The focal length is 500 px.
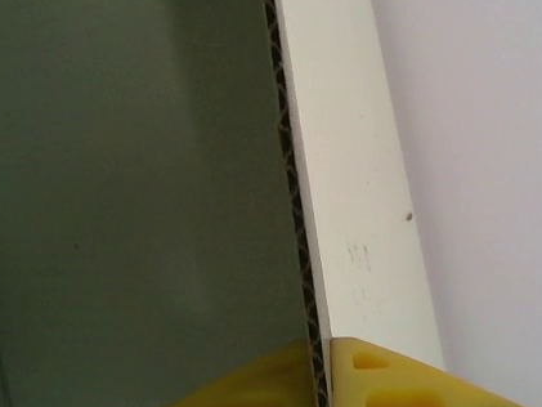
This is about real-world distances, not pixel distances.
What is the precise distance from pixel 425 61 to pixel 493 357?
1.011 ft

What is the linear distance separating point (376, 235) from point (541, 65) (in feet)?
0.623

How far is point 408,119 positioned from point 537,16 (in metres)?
0.138

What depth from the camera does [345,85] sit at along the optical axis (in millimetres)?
375

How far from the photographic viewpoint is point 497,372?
51.2cm

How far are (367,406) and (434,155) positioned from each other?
0.412m

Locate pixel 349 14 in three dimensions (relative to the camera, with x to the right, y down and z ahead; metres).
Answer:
(0.063, -0.151, 0.391)

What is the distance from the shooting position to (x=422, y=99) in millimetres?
440

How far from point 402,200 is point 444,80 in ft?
0.393

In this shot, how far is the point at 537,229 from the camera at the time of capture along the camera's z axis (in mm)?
430

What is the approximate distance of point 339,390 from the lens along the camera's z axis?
7.4 centimetres

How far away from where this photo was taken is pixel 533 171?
0.412 metres

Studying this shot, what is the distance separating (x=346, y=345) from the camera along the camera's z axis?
88 millimetres

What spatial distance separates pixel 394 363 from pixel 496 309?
458 millimetres

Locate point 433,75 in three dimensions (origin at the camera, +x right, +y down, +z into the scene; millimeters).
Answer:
(142, -112, 426)

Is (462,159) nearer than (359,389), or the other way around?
(359,389)

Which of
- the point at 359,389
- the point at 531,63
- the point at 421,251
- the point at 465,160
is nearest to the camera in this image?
the point at 359,389

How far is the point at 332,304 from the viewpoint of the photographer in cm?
33.4

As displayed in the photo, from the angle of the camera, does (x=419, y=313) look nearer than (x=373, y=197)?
No

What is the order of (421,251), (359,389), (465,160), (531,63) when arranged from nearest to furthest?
(359,389) < (531,63) < (465,160) < (421,251)

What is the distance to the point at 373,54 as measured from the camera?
432 millimetres

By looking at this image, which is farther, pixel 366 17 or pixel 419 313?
pixel 419 313

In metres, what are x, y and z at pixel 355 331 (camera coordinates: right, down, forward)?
(0.061, 0.092, 0.363)
